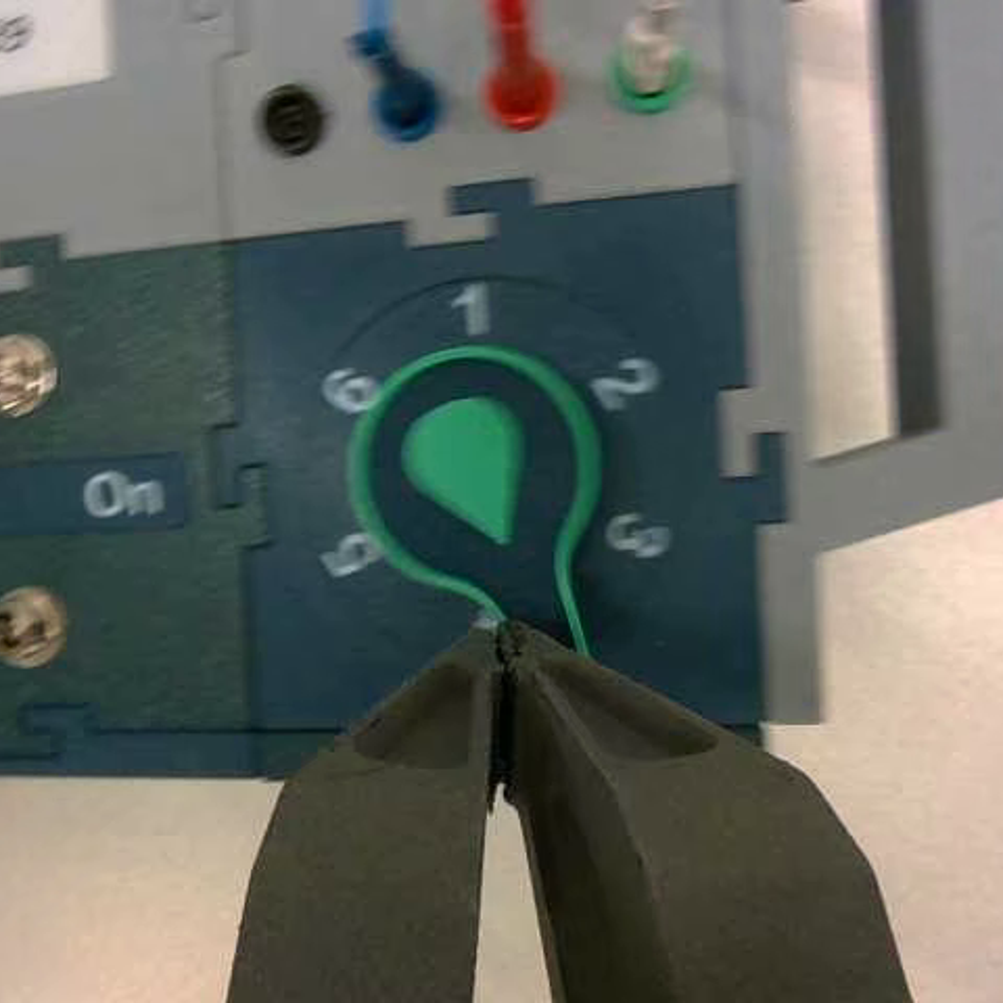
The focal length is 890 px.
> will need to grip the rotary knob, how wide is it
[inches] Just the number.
0.8
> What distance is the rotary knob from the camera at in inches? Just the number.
5.8
